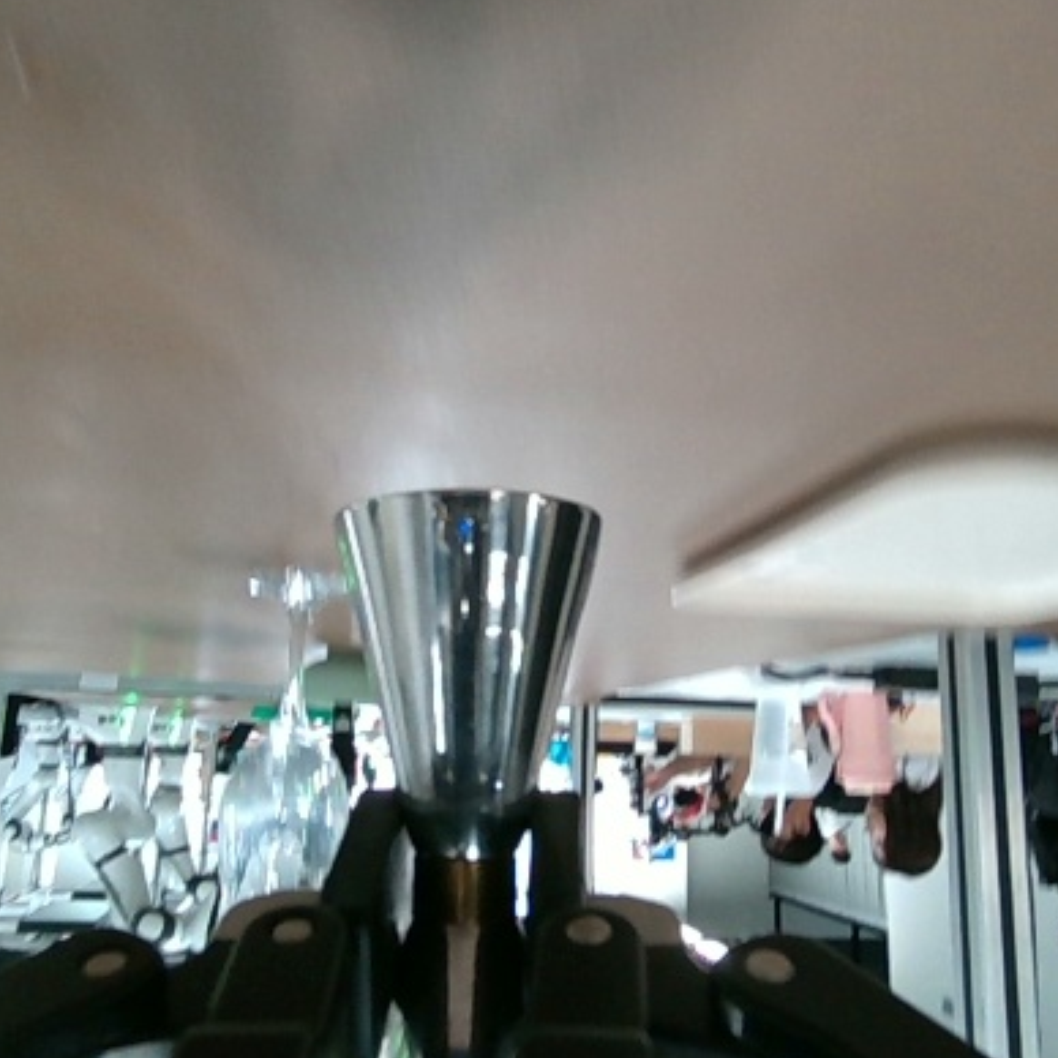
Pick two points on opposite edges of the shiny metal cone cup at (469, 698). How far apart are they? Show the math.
Actual size ≈ 4.9 cm
Edge pixels: (469, 492), (469, 857)
Size in the image = 857 − 492 = 365 px
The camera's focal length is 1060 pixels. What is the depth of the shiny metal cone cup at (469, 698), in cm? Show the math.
Distance from the camera = focal length × actual size / size in the image = 1060 × 4.9 / 365 = 14.2 cm
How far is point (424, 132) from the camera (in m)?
0.177
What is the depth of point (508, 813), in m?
0.144
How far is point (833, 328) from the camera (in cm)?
25.2
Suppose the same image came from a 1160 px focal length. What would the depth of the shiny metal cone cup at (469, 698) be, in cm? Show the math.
Distance from the camera = focal length × actual size / size in the image = 1160 × 4.9 / 365 = 15.6 cm
